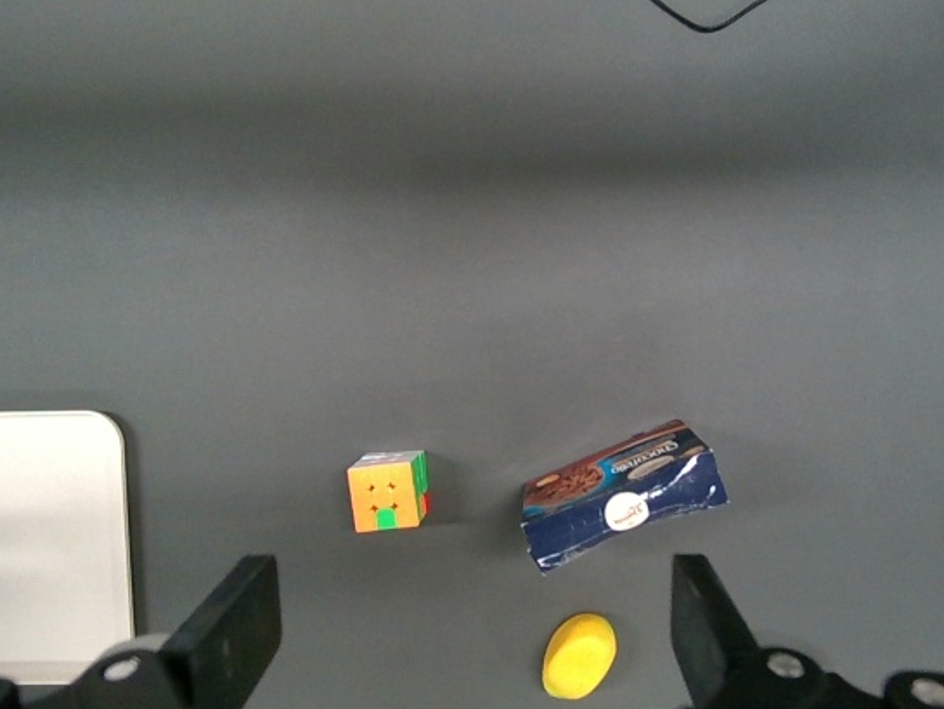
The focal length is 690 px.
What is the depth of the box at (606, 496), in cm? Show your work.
Actual size ≈ 15.5 cm
Opposite edges: (524, 528), (713, 456)
Apparent size = √((713 - 524)² + (528 - 456)²) = 202 px
Distance from the camera = focal length · actual size / apparent size = 690 · 15.5 / 202 = 52.9 cm
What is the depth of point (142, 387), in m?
0.631
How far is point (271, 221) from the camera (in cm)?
61.8
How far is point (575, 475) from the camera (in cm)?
58.4
